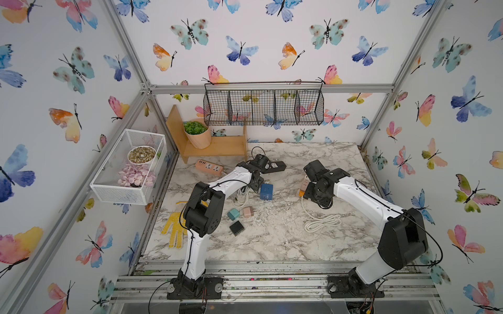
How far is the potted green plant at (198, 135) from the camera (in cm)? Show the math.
Real size ≈ 12.3 cm
Edge pixels: (186, 135), (210, 135)
Apparent size = 210 − 186 = 24 px
Focal length ≈ 200 px
Distance from the camera = focal length × real size ÷ apparent size = 200 × 12.3 ÷ 24 = 102.5 cm
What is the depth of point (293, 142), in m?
1.258
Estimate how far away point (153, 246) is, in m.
0.855
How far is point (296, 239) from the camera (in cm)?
87.5
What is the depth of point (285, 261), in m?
0.831
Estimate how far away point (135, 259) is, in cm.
86.9
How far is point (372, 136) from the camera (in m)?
1.172
